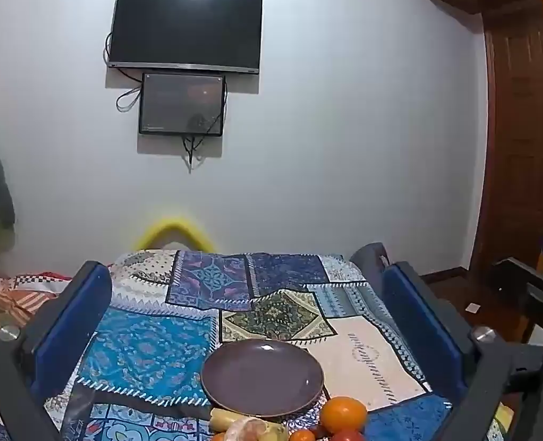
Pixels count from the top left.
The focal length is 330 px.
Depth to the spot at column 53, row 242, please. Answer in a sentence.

The depth is 4.7 feet.

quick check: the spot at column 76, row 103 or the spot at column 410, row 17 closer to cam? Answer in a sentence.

That's the spot at column 76, row 103.

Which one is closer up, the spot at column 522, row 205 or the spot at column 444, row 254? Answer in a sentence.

It's the spot at column 522, row 205.

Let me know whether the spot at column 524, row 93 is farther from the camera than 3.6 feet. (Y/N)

Y

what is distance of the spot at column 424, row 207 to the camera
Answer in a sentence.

I'd estimate 6.5 feet.

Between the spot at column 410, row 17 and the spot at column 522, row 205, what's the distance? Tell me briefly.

About 4.7 feet, straight-line.

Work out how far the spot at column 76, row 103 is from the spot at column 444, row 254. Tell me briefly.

approx 8.3 feet

